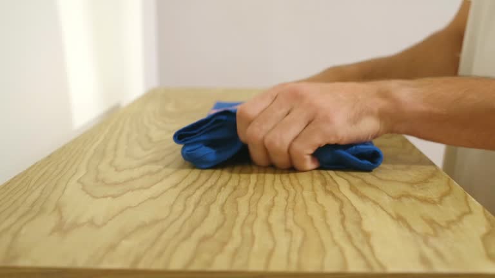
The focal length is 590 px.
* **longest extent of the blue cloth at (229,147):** 18.5 centimetres
